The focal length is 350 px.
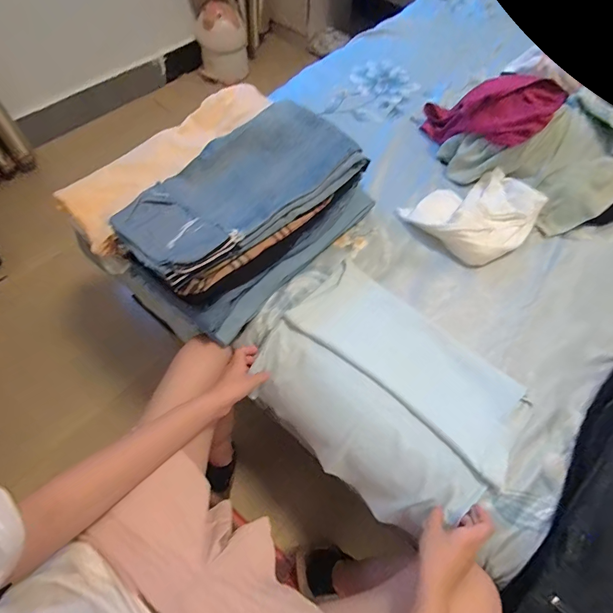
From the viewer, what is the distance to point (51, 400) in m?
0.984

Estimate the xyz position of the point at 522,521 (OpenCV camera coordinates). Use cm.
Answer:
(30.3, 30.2, 49.2)

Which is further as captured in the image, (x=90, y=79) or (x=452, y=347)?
(x=90, y=79)

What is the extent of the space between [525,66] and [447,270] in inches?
26.46

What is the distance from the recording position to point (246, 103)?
0.767m

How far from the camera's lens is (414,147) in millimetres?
885

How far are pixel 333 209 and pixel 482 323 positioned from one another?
359 mm

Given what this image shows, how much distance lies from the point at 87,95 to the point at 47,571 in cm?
186.2

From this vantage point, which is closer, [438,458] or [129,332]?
[438,458]

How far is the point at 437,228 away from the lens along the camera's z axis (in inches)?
28.37

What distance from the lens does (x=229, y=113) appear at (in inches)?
29.90

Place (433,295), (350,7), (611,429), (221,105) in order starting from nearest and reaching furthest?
(611,429) < (433,295) < (221,105) < (350,7)

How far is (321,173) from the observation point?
625 mm

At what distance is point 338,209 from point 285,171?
0.132 m

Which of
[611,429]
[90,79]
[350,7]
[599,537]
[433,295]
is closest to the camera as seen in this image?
[599,537]

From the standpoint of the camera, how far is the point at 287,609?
44.8 centimetres

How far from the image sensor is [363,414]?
1.821 ft

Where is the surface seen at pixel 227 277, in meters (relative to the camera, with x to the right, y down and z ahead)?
(-0.125, -0.046, 0.551)

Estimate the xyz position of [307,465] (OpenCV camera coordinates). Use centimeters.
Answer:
(0.3, 42.3, 93.1)

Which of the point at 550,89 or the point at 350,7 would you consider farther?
the point at 350,7

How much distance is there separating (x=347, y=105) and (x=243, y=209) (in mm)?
583

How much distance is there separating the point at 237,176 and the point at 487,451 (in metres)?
0.604

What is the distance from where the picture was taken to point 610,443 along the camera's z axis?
1.654 ft
